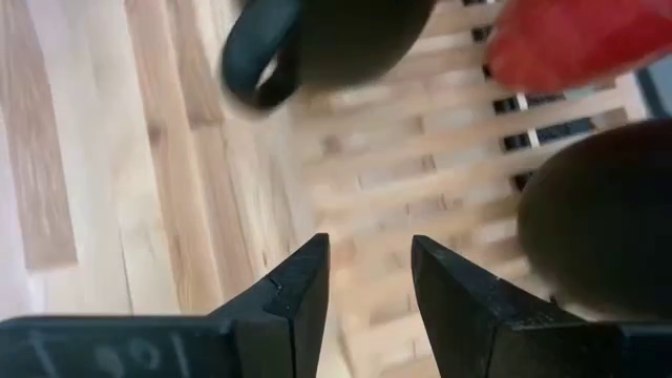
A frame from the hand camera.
Pick the item nearer the photo's left edge: the black mug at (324,42) or the orange-and-dark mug at (604,222)?
Answer: the black mug
Suppose a detector swapped the horizontal pixel positions of the black mug at (324,42) and the orange-and-dark mug at (604,222), with x growing rightward. Would the x-value it gives the black mug at (324,42) be too large or too small?
Answer: too large
